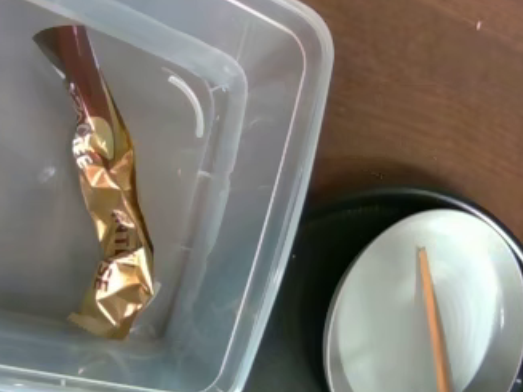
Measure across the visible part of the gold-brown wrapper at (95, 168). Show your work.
Real size ≈ 15.7 cm
Edges: (78, 26), (117, 338)
Size in the image = √((117 − 78)² + (338 − 26)²) = 314 px
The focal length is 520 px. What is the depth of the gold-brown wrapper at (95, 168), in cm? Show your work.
Depth = focal length × real size / size in the image = 520 × 15.7 / 314 = 26.0 cm
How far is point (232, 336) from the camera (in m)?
0.231
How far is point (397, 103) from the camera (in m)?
0.375
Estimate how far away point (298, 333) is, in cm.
35.7
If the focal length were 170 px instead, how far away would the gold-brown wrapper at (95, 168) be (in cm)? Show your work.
Depth = focal length × real size / size in the image = 170 × 15.7 / 314 = 8.5 cm
